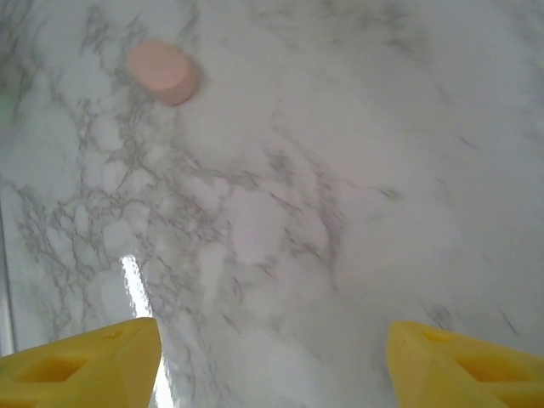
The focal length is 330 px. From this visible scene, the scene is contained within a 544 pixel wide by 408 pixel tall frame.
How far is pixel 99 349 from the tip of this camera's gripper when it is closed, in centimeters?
4.5

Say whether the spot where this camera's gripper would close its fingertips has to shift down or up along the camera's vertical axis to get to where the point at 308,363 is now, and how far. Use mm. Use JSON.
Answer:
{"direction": "down", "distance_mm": 62}

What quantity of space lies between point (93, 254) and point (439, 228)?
0.244 m

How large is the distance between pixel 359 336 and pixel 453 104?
18.9 cm

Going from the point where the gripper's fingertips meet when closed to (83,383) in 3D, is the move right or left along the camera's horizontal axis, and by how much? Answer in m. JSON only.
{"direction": "left", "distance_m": 0.035}

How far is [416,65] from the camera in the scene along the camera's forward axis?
0.896 ft

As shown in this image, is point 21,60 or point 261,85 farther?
point 21,60

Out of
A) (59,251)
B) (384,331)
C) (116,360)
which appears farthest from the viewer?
(59,251)

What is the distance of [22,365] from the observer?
6.5cm

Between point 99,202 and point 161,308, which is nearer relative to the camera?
point 161,308

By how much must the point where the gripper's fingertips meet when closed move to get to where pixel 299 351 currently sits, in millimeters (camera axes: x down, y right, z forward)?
(56, 15, 111)

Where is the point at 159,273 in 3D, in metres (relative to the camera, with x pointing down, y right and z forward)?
(0.048, -0.079, 0.229)

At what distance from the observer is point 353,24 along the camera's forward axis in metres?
0.295

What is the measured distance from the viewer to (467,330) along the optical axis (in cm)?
20.1

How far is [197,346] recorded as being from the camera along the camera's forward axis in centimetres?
21.1

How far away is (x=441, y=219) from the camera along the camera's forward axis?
0.743ft

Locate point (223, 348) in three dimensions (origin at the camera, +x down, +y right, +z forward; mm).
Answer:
(91, -31, 209)

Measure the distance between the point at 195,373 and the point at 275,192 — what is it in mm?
130

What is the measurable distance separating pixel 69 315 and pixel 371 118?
26.1cm

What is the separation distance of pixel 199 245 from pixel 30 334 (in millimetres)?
127

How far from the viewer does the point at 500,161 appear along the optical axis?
0.780ft

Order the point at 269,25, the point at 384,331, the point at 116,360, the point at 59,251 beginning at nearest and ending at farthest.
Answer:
1. the point at 116,360
2. the point at 384,331
3. the point at 59,251
4. the point at 269,25

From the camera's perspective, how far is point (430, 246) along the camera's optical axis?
8.69 inches

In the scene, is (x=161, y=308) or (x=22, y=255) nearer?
(x=161, y=308)

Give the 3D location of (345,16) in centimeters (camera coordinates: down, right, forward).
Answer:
(-17.0, 6.5, 29.9)

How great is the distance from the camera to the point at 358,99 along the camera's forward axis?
0.266 m

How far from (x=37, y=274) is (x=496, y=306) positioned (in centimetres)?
31.0
